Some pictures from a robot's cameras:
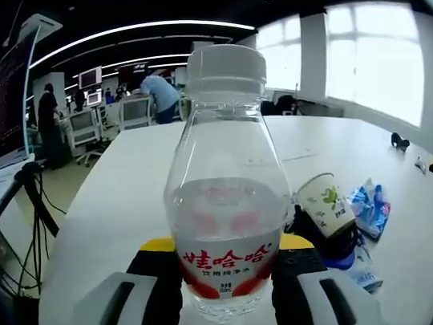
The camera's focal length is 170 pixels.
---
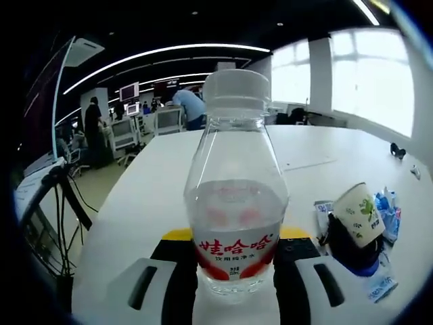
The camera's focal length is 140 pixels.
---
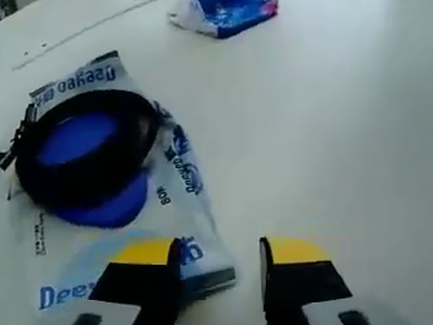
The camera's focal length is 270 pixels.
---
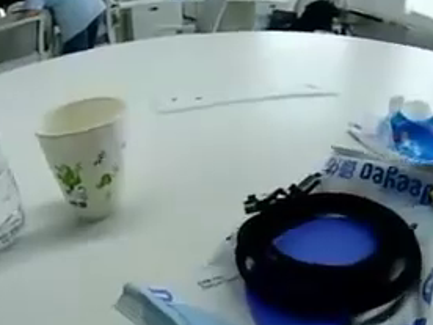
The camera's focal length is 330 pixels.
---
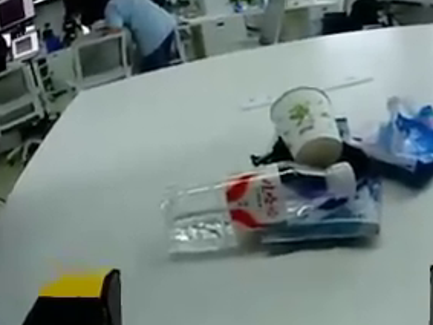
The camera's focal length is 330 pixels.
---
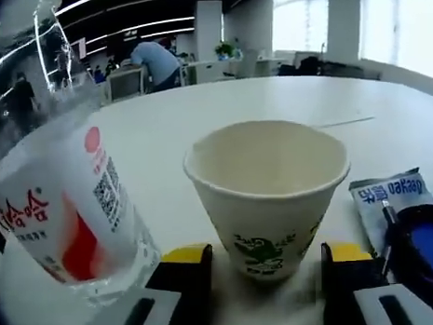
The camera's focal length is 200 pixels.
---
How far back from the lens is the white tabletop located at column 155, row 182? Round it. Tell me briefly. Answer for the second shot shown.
About 0.33 metres.

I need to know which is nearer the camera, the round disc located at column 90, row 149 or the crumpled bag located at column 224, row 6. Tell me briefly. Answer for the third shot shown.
Should be the round disc.

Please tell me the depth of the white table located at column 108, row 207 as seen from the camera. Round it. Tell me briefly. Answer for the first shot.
0.28 metres from the camera.

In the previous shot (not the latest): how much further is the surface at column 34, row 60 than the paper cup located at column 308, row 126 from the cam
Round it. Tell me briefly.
The gap is 2.80 metres.

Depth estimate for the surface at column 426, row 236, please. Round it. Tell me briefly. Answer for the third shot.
Roughly 0.12 metres.

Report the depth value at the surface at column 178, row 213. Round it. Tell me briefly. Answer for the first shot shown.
0.06 metres.

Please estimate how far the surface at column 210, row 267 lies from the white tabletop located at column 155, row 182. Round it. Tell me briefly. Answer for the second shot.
Approximately 0.31 metres.

